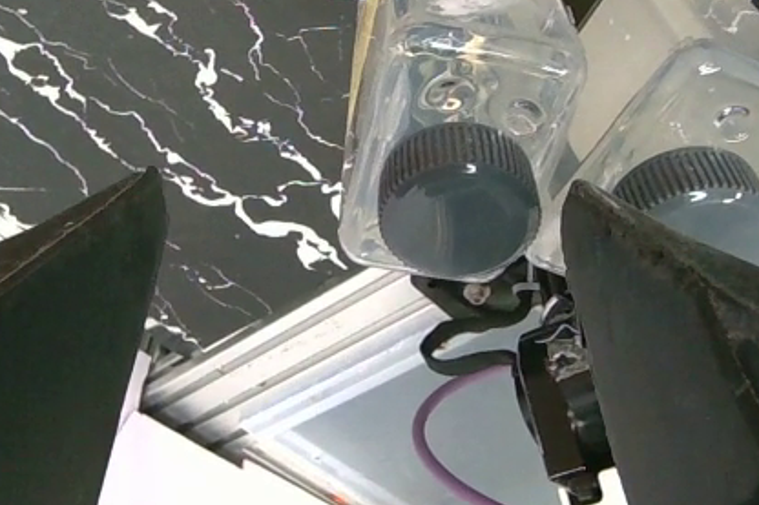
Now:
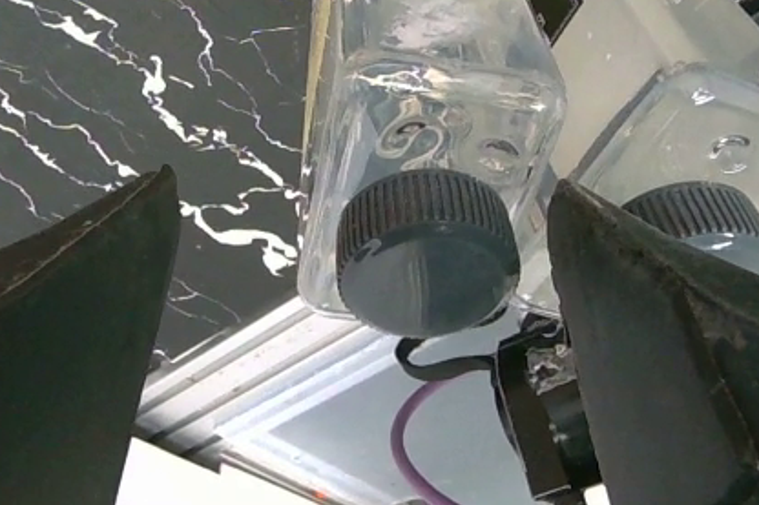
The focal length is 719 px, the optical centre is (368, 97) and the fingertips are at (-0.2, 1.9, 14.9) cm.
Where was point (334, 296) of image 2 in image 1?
[375, 237]
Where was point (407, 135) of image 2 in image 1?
[445, 92]
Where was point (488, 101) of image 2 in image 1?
[517, 65]
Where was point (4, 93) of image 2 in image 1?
[69, 79]
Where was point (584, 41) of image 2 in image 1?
[606, 26]
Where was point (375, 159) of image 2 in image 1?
[416, 112]
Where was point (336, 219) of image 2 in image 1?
[377, 167]
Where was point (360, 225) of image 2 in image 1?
[401, 166]
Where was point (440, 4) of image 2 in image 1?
out of view
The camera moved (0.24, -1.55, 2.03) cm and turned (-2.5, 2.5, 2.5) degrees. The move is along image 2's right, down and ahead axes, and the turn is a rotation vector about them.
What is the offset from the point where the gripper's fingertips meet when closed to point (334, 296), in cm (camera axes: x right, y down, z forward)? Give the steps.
In image 1: (375, 237)
Lens distortion: small
Without the rotation = (375, 237) rotated by (2.5, -2.5, -2.5) degrees = (349, 205)
Parallax in y = 205 − 296 = -91 px
Pixels from centre = 205 − 97 = 108 px
Depth = (focal length × move down − pixels from centre × move ahead) / parallax = (719 × (-1.55) − 108 × 2.03) / (-91) = (-1114.45 − 219.24) / (-91) = -1333.69 / (-91) = 14.7 cm
Right of the camera = (x − centre x) × depth / focal length = (334 − 368) × 14.7 / 719 = -0.7 cm
Down from the camera = (y − centre y) × depth / focal length = (296 − 97) × 14.7 / 719 = 4.1 cm
Offset = (right, down, depth) − fingertips = (-0.7, 4.1, 14.7) − (-0.2, 1.9, 14.9) = (-0.5, 2.2, -0.2) cm
Would the fingertips close on that exact spot? maybe
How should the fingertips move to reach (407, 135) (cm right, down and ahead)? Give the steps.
In image 1: (445, 92)
Lens distortion: small
Without the rotation = (445, 92) rotated by (2.5, -2.5, -2.5) degrees = (413, 58)
Parallax in y = 58 − 135 = -77 px
Pixels from centre = 58 − 97 = -39 px
Depth = (focal length × move down − pixels from centre × move ahead) / parallax = (719 × (-1.55) − (-39) × 2.03) / (-77) = (-1114.45 − (-79.17)) / (-77) = -1035.28 / (-77) = 13.4 cm
Right of the camera = (x − centre x) × depth / focal length = (407 − 368) × 13.4 / 719 = 0.7 cm
Down from the camera = (y − centre y) × depth / focal length = (135 − 97) × 13.4 / 719 = 0.7 cm
Offset = (right, down, depth) − fingertips = (0.7, 0.7, 13.4) − (-0.2, 1.9, 14.9) = (0.9, -1.2, -1.5) cm
Would the fingertips close on that exact spot? no
